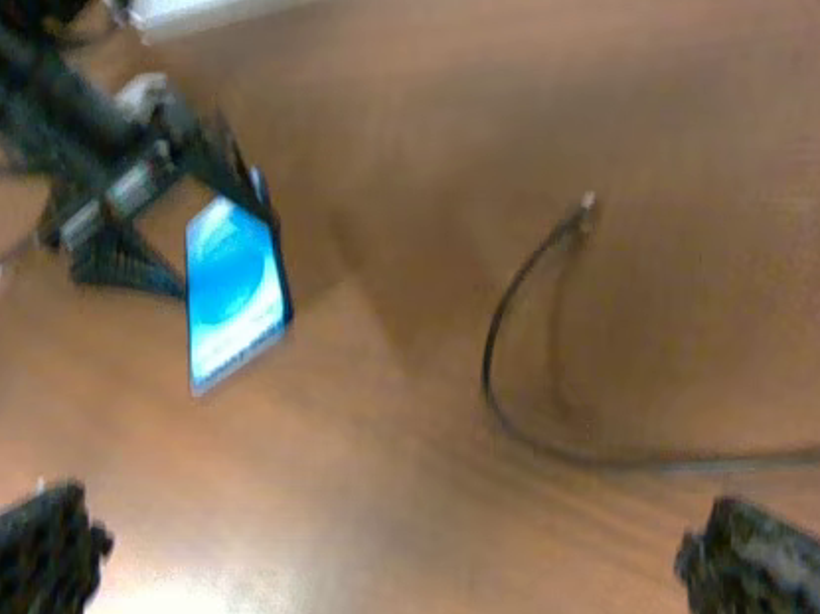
Q: Range to the phone?
A: approx. 39.2 centimeters
Q: Is the phone leftwards compared to the claw?
A: yes
